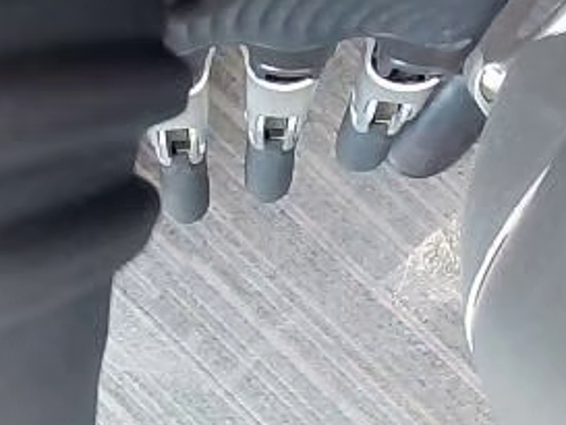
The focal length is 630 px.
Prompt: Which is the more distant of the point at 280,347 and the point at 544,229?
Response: The point at 280,347

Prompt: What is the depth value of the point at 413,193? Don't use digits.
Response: Fifty-five centimetres

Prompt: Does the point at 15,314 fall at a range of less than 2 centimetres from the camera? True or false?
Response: False

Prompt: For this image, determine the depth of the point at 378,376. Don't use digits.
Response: Fifty-nine centimetres

